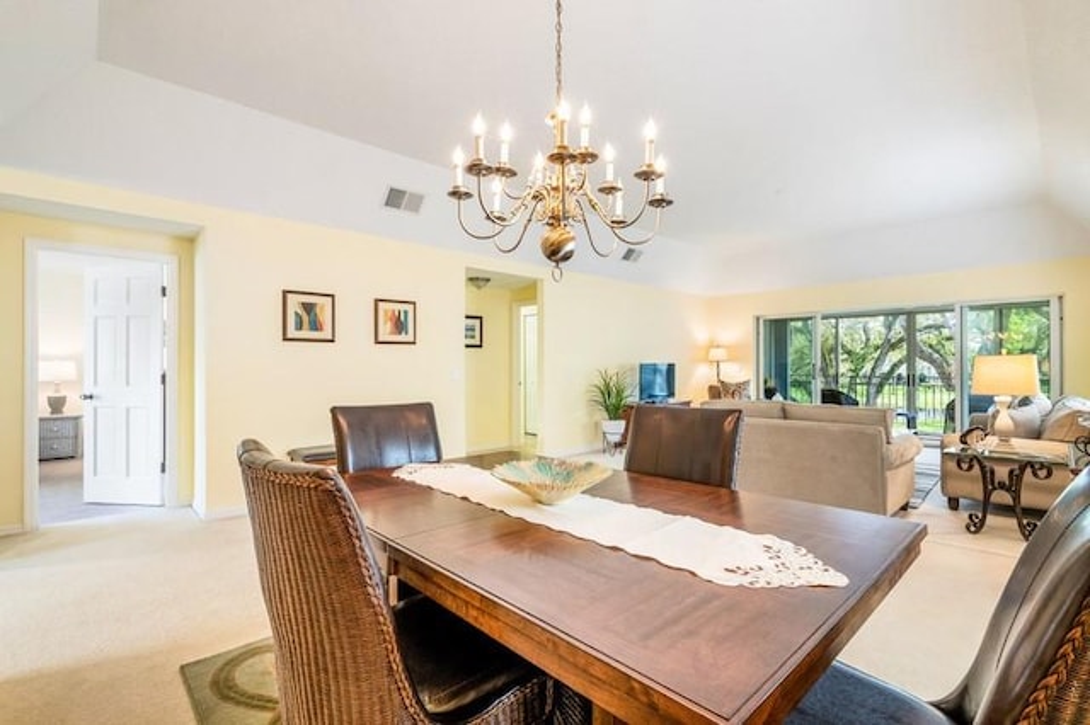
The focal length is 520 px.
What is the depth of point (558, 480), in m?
1.646
